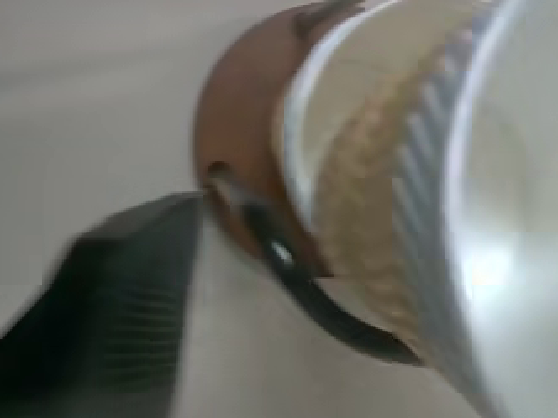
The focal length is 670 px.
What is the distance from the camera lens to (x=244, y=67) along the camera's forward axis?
9.53 inches

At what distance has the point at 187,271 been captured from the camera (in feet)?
0.328

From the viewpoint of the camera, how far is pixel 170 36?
24.2cm

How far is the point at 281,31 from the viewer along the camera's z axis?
0.793ft

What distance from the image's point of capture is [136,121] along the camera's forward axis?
0.244 meters

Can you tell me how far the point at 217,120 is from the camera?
0.243 metres

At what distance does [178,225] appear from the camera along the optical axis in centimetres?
9.5

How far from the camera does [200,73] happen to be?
0.245m

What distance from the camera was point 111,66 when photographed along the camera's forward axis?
0.788 ft
